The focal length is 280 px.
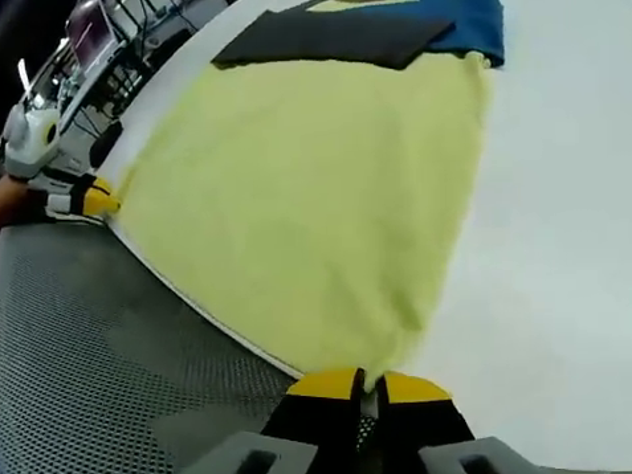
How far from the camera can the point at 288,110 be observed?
0.210m

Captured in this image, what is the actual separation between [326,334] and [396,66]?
0.648 ft

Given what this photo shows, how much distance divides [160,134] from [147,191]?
3.71 inches

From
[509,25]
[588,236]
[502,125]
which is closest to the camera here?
[588,236]

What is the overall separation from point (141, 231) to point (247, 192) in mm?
137

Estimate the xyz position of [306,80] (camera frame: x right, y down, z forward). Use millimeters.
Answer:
(-13, -138, 219)

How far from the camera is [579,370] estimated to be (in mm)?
73

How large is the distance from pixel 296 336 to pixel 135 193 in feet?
0.860

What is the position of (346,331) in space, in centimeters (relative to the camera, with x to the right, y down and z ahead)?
(1.4, 4.5, 12.7)

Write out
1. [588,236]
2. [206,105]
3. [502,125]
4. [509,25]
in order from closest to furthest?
[588,236], [502,125], [509,25], [206,105]

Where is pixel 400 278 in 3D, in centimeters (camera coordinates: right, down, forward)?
(4.0, 2.0, 12.6)

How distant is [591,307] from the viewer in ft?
0.264

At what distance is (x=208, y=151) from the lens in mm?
233

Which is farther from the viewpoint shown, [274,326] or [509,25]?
[509,25]

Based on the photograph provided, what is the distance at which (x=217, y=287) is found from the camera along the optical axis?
0.169 metres

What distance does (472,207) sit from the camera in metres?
0.125

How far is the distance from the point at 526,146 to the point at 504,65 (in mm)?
88

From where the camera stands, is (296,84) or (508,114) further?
(296,84)

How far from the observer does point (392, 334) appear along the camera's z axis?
0.117 metres

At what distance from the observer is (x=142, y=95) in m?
0.465

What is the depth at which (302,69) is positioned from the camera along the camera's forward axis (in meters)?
0.230

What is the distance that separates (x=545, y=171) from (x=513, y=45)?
0.475ft

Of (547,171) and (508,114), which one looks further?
(508,114)
